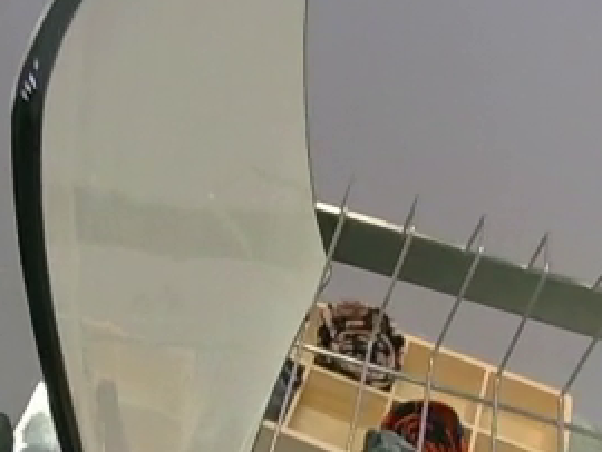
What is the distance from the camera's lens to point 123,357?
0.611 ft

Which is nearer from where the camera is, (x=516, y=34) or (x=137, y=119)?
(x=137, y=119)

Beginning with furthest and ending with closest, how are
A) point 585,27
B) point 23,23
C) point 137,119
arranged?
point 585,27
point 23,23
point 137,119

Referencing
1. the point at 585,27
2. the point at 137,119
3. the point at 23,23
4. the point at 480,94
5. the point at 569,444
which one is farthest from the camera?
the point at 569,444

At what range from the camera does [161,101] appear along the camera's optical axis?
0.635 feet

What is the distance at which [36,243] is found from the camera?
12.9cm

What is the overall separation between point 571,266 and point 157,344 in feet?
2.08

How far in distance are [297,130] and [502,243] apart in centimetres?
49.9

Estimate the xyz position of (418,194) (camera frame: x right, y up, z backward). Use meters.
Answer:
(0.104, 0.026, -0.810)

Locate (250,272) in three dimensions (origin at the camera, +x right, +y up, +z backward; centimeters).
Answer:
(-1.7, -1.6, -29.6)

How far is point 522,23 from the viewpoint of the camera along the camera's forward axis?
69.6 centimetres

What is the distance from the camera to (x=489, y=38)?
2.340 feet

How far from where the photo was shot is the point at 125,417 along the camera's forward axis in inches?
7.47

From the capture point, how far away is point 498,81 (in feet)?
2.38

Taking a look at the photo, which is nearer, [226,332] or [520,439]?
[226,332]

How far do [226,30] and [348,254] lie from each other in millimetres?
188

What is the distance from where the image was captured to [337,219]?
1.300ft

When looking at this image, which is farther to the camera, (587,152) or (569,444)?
(569,444)

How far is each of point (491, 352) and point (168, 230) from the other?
0.69 meters

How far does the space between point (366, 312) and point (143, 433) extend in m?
0.60

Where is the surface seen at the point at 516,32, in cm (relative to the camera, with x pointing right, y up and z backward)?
(16.1, 14.4, -70.2)

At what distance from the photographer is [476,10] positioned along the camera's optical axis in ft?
2.31

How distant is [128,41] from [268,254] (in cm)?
15.4
